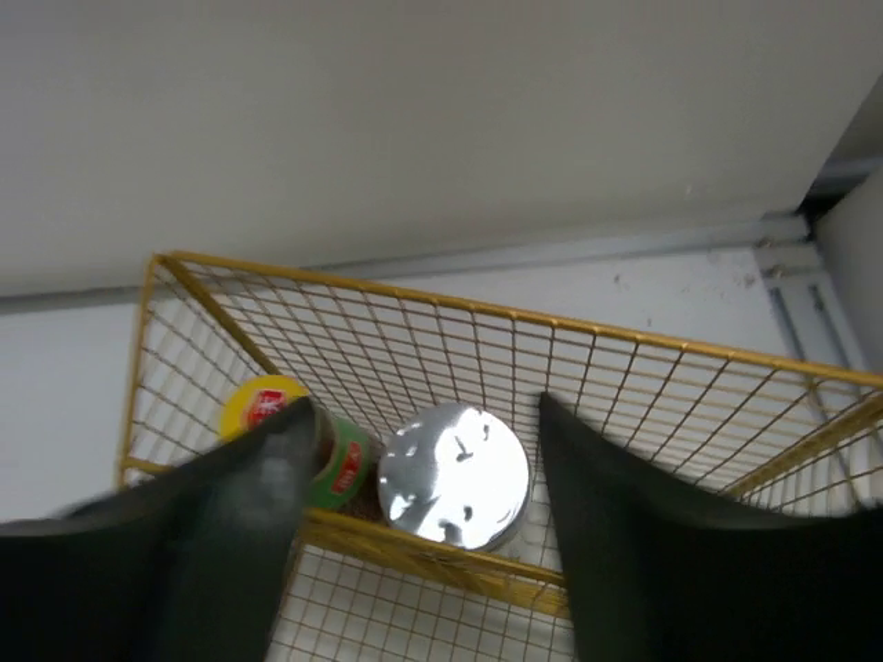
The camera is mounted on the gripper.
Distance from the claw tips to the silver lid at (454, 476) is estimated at 6 cm.
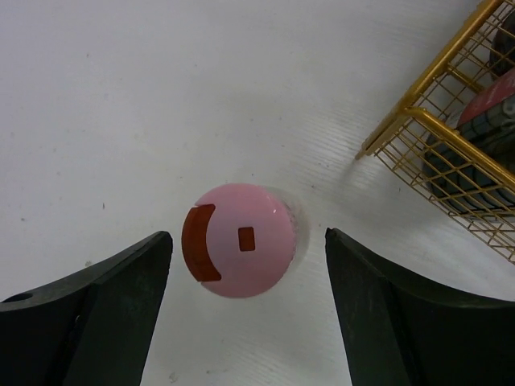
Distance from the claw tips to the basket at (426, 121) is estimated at 9 cm.
